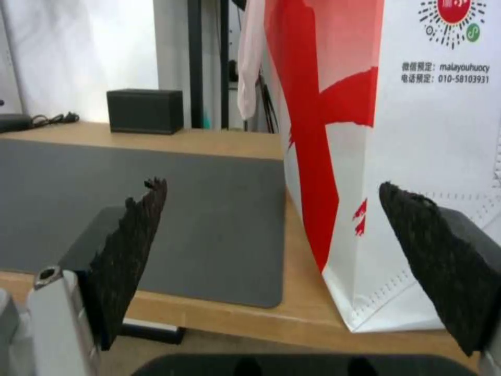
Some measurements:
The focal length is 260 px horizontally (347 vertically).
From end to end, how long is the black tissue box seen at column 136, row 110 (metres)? 0.228 metres.
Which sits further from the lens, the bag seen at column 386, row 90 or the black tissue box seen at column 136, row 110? The black tissue box.
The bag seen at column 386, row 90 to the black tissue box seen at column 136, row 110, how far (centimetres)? 77.1 centimetres.
